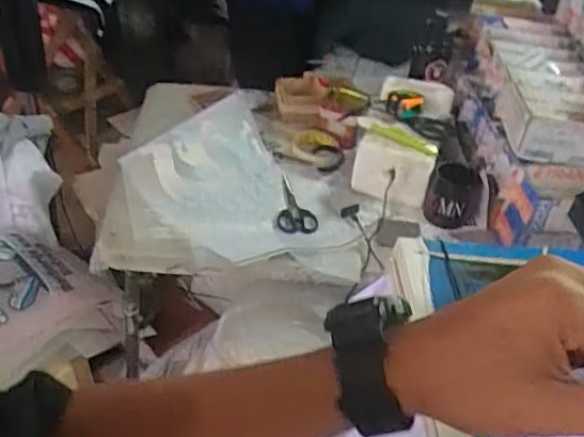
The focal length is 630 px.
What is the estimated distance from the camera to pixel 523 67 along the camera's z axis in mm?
1229

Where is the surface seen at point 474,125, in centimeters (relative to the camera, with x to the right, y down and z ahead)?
(36.4, -18.6, 124.5)

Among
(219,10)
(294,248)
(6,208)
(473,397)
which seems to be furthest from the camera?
(219,10)

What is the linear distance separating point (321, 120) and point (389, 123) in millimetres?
222

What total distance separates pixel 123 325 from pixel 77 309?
0.089m

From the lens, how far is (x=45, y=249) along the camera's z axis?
127.1 cm

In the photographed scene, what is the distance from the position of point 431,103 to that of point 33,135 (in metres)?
0.856

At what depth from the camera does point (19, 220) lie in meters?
1.329

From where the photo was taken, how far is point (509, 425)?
265 millimetres

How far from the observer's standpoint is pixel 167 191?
117.5cm

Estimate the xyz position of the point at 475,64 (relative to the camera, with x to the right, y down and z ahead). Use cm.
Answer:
(39.0, -32.8, 132.7)

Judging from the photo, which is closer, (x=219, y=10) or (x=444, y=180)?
(x=444, y=180)

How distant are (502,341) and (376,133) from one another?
0.928 meters

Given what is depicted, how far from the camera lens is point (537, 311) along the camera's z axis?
0.250 meters

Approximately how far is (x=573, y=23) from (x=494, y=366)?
1236mm

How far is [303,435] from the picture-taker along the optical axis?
0.999 feet

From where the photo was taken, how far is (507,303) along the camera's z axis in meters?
0.259

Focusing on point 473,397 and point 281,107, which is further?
point 281,107

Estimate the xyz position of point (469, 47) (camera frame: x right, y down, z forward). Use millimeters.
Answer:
(389, -376, 1370)

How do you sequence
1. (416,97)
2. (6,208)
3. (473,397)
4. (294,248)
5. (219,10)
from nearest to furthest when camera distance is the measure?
1. (473,397)
2. (294,248)
3. (416,97)
4. (6,208)
5. (219,10)

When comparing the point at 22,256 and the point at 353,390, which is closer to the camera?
the point at 353,390

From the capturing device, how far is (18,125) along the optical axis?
1.324m
